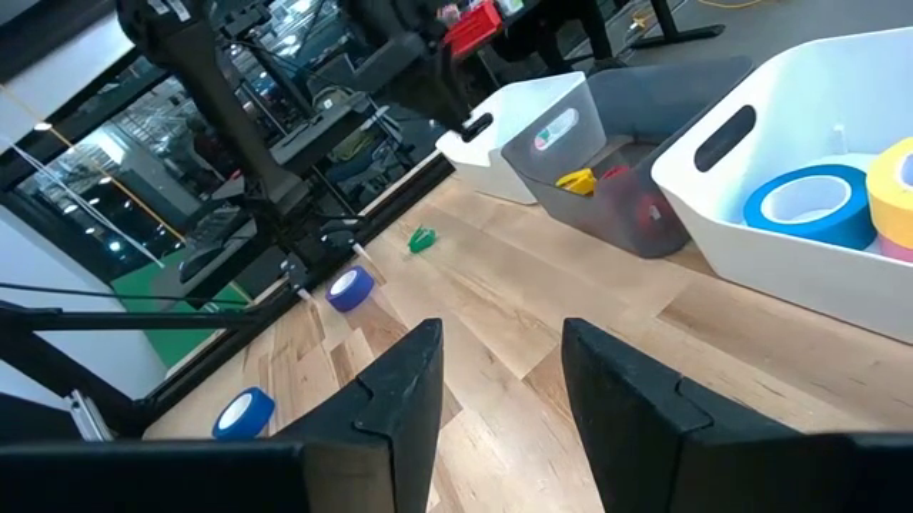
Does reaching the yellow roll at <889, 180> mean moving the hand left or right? Right
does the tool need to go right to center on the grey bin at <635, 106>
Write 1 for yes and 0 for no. 1
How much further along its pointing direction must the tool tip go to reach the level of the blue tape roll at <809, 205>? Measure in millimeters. 161 millimeters
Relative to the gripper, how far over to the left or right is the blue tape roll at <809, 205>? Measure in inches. 7.4 inches right
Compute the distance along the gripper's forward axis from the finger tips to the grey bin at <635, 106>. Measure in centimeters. 37.5 centimeters
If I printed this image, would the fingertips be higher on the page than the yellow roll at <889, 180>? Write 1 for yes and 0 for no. 0
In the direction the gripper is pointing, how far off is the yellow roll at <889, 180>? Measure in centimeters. 10.7 centimeters
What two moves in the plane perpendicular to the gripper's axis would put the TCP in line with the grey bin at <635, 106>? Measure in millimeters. 156 millimeters right, 37 millimeters up
